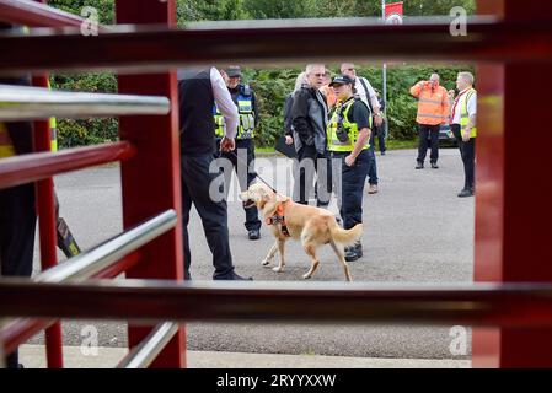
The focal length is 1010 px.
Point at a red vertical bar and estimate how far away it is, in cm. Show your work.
Location: (48, 232)
Edge pixels: (41, 75), (55, 367)
Size in pixels = sqrt((55 - 41)^2 + (367 - 75)^2) = 292 px
Actual size ≈ 130.2 cm
Depth = focal length * actual size / size in pixels = 1010 * 130.2 / 292 = 450.3 cm
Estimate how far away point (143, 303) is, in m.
3.552
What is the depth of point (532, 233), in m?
3.963
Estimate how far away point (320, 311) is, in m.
3.554
